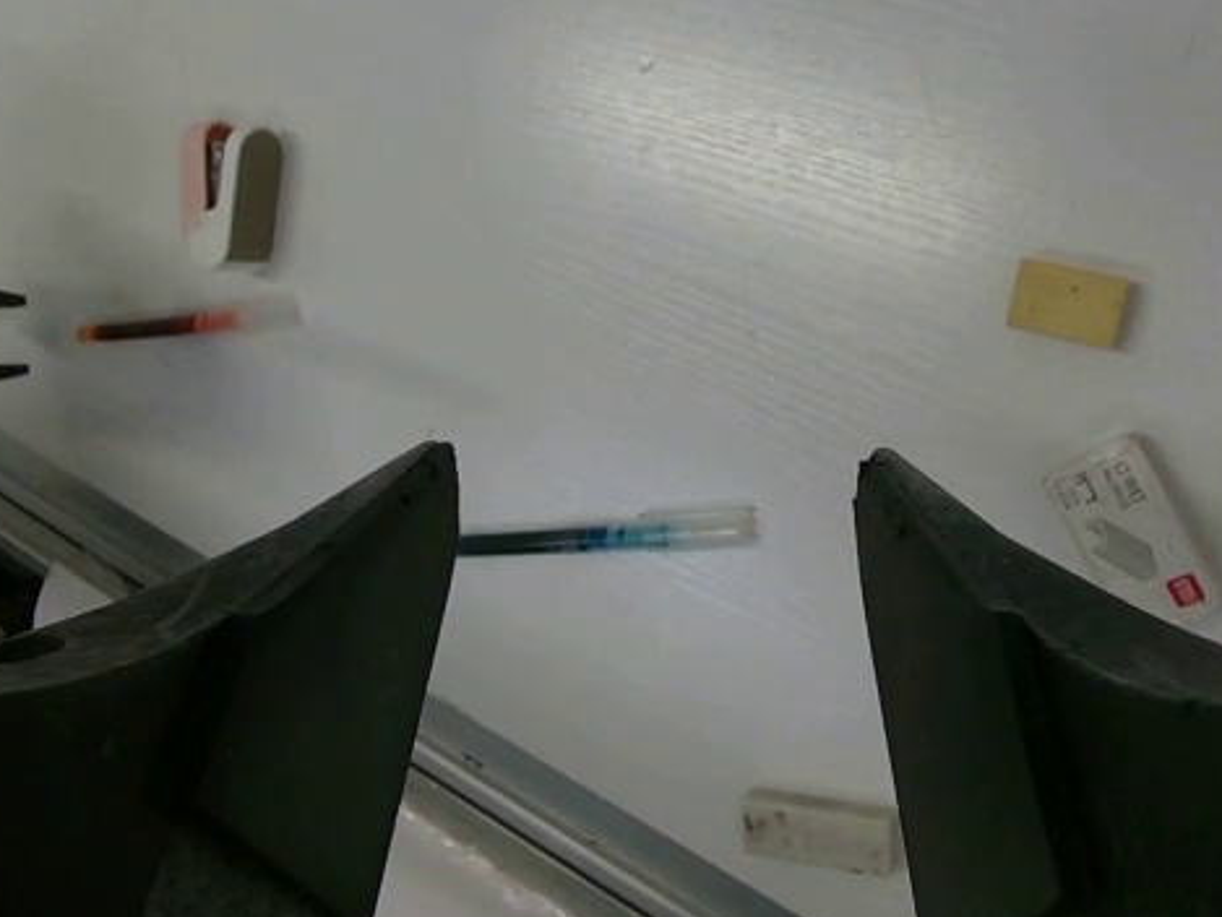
> What's the beige eraser at (1061, 300)'s width in cm? A rough figure will do.
2 centimeters
> Tell me the actual length of the beige eraser at (1061, 300). In cm, please. A rough figure will do.
3 centimeters
> Estimate how far from the lens the white eraser at (840, 834) is. In cm, please. A rough figure will do.
35 centimeters
> what depth is the beige eraser at (1061, 300) at
In cm, please. A rough figure will do.
31 centimeters
